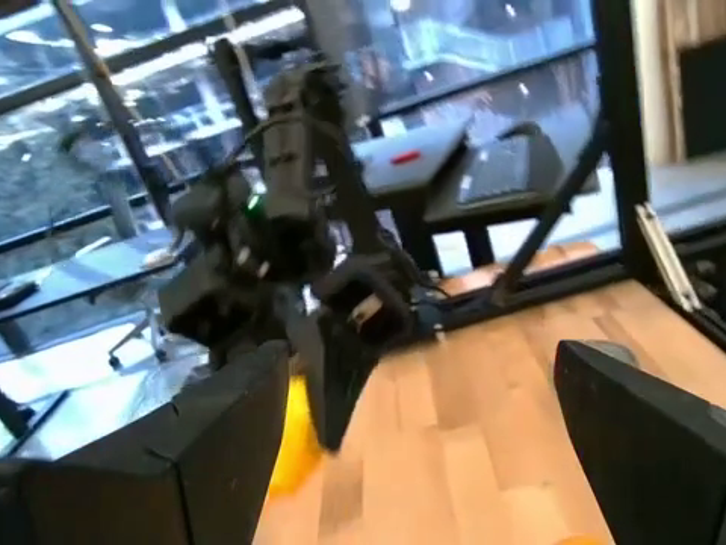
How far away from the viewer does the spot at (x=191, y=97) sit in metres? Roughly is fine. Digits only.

3.2

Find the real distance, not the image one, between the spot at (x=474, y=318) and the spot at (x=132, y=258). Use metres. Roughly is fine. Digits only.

1.9

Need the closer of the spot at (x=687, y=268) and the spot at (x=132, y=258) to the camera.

spot at (x=687, y=268)

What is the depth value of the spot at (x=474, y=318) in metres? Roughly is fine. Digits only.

0.8

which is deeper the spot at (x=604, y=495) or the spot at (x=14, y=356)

spot at (x=14, y=356)

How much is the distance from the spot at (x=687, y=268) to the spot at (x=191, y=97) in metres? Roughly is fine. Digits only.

3.1

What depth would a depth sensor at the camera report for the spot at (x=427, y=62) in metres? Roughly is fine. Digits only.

3.0

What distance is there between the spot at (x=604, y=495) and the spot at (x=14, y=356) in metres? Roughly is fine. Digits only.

4.6

